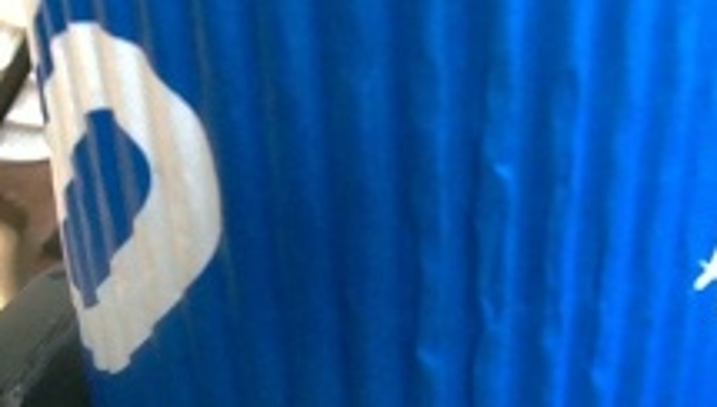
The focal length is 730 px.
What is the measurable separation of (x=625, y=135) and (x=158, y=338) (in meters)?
0.036

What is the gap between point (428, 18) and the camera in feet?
0.141

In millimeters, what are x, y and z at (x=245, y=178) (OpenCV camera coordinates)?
(-7, -2, 47)

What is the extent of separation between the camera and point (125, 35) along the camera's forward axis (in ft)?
0.155

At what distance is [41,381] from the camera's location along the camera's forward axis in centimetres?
6.7

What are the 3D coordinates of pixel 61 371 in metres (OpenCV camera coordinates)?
(-0.030, 0.017, 0.071)

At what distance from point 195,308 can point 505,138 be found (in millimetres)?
24

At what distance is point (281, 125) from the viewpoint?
0.046 m

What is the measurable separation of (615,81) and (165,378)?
0.038 m

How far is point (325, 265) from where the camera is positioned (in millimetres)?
48

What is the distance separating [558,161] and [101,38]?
31mm

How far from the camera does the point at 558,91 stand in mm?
45

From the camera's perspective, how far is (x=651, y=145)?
0.048 metres

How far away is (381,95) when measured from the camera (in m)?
0.044

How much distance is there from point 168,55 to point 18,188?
198 millimetres

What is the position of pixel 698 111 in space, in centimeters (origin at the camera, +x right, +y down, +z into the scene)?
(2.2, -0.6, 4.9)

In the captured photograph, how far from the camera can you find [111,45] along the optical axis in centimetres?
4.8
